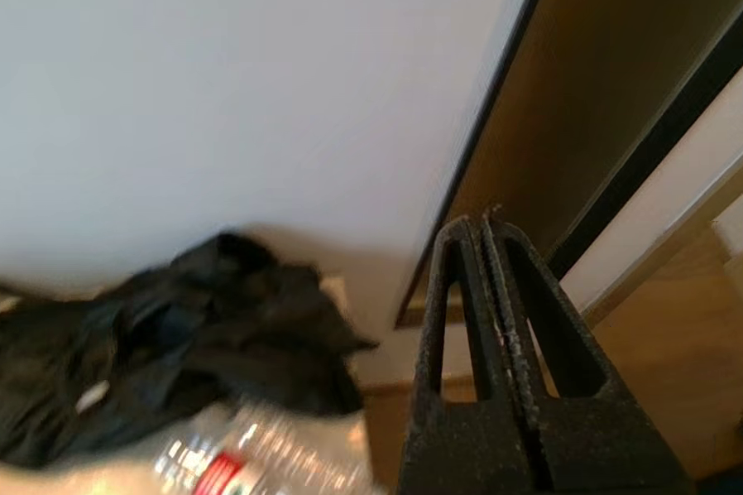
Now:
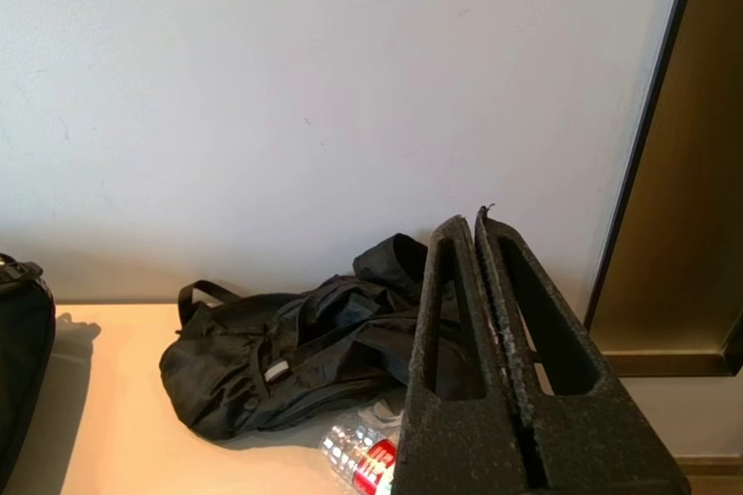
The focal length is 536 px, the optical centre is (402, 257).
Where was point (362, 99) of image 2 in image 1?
[171, 105]
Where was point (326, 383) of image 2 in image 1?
[154, 409]
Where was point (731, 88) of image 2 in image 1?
[545, 110]
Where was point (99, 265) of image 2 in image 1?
out of view
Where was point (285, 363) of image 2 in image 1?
[103, 384]
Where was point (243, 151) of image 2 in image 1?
[18, 153]
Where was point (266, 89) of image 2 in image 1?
[42, 90]
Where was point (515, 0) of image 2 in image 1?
[346, 21]
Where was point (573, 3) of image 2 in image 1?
[407, 30]
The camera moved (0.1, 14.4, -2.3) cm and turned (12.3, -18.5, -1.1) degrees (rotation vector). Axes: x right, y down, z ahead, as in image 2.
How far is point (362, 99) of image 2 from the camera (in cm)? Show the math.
Same point in image 1: (171, 105)
Lens distortion: small
Corrected for the turn = (171, 105) rotated by (-12.3, 18.5, 1.1) degrees = (363, 229)
Shift in y = 229 - 99 = 130 px
Pixels from centre = 229 - 257 = -28 px
Depth = (focal length × move down - pixels from centre × move ahead) / shift = (536 × 14.4 - (-28) × (-2.3)) / 130 = (7718.4 - 64.4) / 130 = 7654 / 130 = 58.9 cm
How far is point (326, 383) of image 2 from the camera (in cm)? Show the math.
Same point in image 1: (154, 409)
Lens distortion: small
Corrected for the turn = (154, 409) rotated by (-12.3, 18.5, 1.1) degrees = (327, 520)
Shift in y = 520 - 383 = 137 px
Pixels from centre = 520 - 257 = 263 px
Depth = (focal length × move down - pixels from centre × move ahead) / shift = (536 × 14.4 - 263 × (-2.3)) / 137 = (7718.4 - (-604.9)) / 137 = 8323.3 / 137 = 60.8 cm
